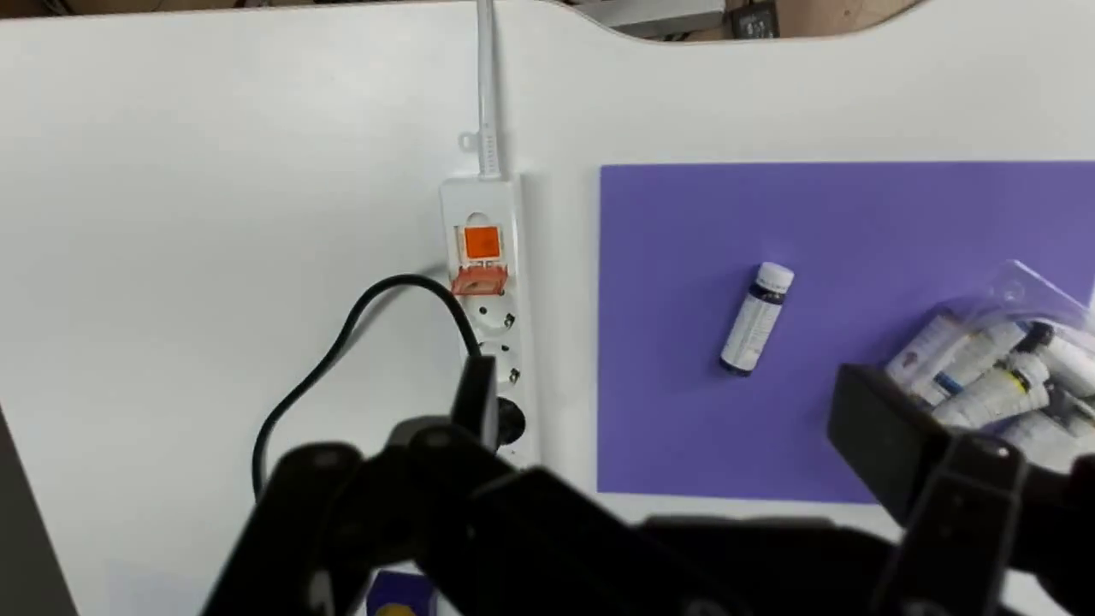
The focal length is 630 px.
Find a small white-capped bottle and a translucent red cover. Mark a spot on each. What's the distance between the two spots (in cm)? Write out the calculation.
Small white-capped bottle: pixel (753, 322), depth ~ 41.8 cm
Translucent red cover: pixel (480, 281), depth ~ 40.9 cm
Gap across the image ~ 18.3 cm
Depth gap = 41.8 - 40.9 = 0.9 cm
Distance = sqrt(gap across the image**2 + depth gap**2) = sqrt(18.3**2 + 0.9**2) = 18.3 cm
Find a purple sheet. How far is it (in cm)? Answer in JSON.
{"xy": [668, 257], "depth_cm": 43.0}
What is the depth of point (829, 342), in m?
0.441
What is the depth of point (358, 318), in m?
0.469
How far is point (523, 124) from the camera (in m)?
0.409
